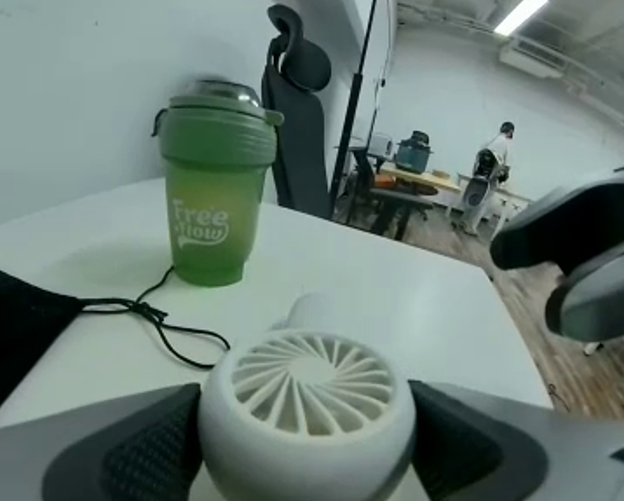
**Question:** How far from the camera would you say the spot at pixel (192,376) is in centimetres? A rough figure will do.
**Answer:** approximately 13 centimeters

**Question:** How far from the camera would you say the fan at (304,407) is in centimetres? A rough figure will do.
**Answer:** approximately 8 centimeters

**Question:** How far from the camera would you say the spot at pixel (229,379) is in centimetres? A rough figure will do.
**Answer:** approximately 8 centimeters

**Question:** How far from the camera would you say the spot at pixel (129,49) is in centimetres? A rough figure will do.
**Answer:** approximately 36 centimeters

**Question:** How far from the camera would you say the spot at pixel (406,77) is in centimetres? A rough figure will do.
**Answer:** approximately 372 centimeters

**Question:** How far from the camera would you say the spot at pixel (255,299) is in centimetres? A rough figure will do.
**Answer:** approximately 21 centimeters

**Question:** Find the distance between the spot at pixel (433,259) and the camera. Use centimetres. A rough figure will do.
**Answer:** approximately 36 centimeters

